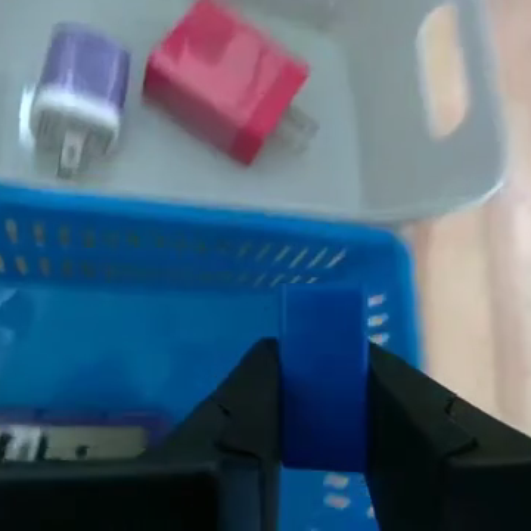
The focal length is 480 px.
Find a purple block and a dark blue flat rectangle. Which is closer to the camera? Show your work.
Purple block: pixel (74, 86), depth ≈ 16.6 cm
Dark blue flat rectangle: pixel (319, 354), depth ≈ 9.3 cm
Comparison: 9.3 < 16.6
Closer: dark blue flat rectangle
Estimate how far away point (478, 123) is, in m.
0.166
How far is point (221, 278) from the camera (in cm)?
17.9
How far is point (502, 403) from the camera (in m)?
0.229
